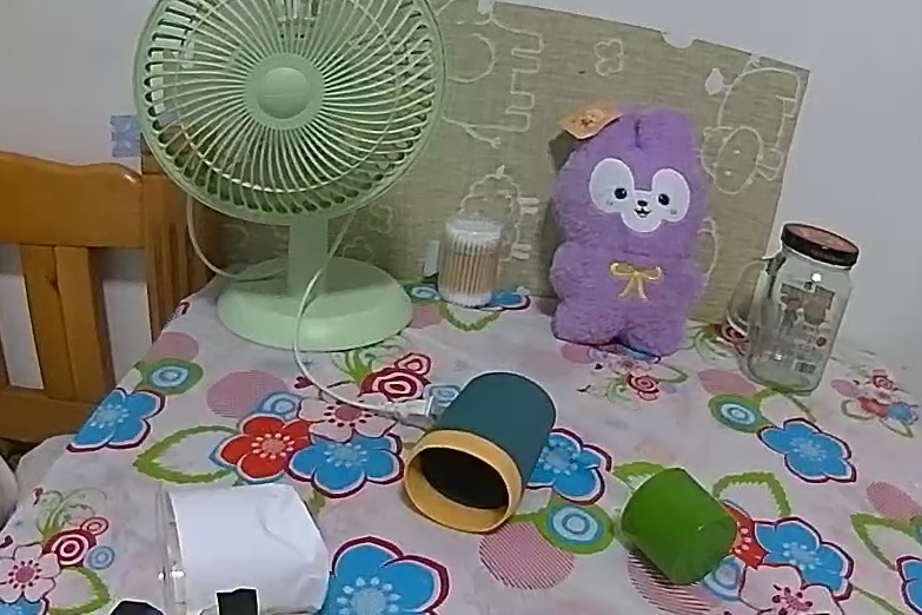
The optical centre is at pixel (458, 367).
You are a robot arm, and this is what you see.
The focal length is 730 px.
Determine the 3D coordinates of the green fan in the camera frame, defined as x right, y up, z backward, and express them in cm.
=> (-11.7, 17.8, -45.1)
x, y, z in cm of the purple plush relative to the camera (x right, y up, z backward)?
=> (13.8, 13.8, -60.4)
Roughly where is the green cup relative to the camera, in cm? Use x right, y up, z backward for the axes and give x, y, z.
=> (11.2, -6.7, -37.6)
